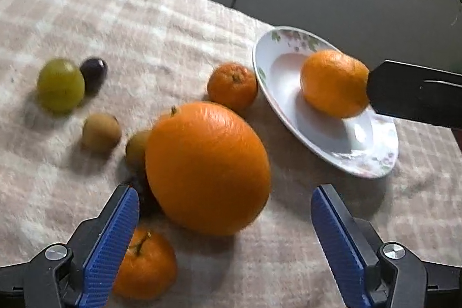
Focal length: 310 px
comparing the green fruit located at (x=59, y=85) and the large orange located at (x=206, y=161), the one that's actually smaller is the green fruit.
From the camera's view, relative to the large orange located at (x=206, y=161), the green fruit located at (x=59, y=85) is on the left.
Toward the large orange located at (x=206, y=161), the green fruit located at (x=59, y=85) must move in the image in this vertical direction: down.
